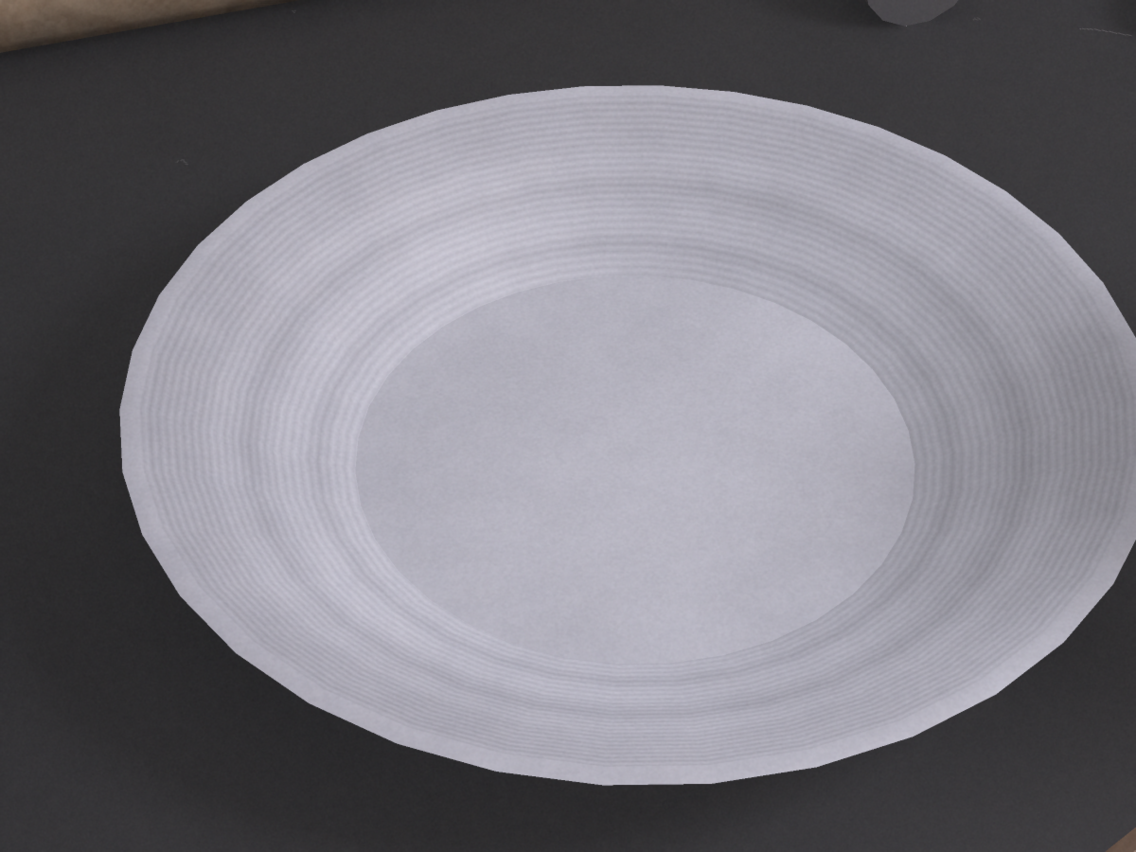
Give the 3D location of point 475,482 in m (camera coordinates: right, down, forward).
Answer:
(-0.015, 0.009, 0.346)

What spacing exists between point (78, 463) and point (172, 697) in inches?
2.22

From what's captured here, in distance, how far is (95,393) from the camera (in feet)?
1.211

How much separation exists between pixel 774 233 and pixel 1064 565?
10.0 cm

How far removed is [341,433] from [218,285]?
0.034 metres

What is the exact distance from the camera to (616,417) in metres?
0.357

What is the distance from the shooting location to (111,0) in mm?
438

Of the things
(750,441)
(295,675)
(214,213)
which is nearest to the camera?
(295,675)

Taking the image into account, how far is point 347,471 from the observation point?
13.68 inches

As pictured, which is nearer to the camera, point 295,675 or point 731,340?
point 295,675

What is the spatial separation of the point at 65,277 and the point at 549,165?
0.307ft

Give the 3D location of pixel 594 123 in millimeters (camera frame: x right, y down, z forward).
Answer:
(5, -57, 396)

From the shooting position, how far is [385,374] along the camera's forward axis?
0.366 meters

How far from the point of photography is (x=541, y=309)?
1.243ft

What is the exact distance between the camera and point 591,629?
322mm

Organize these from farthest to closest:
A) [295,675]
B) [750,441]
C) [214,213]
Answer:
[214,213] → [750,441] → [295,675]

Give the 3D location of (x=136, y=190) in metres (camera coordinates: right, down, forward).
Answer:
(-0.085, -0.046, 0.413)

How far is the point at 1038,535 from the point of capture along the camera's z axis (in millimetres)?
321

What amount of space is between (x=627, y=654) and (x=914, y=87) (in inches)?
6.73

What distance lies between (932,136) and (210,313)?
15.6 centimetres

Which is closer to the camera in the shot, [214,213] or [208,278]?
[208,278]

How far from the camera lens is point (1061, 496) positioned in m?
0.326

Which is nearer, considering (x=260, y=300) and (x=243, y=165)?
(x=260, y=300)
